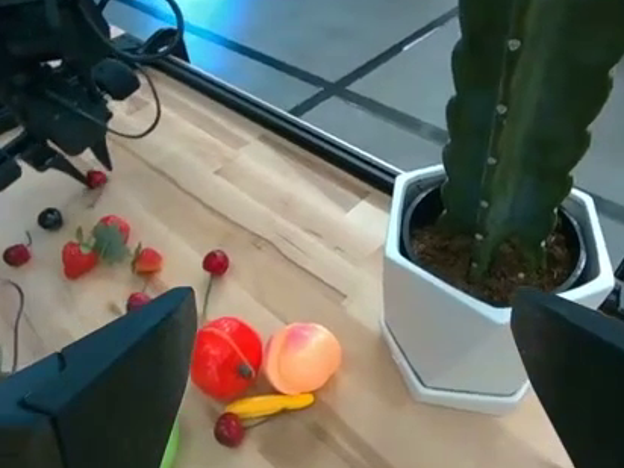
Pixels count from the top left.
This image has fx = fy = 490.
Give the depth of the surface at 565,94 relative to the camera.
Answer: 8.3 inches
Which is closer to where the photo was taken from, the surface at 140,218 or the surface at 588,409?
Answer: The surface at 588,409
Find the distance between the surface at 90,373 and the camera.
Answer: 2.7 inches
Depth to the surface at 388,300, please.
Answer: 13.8 inches
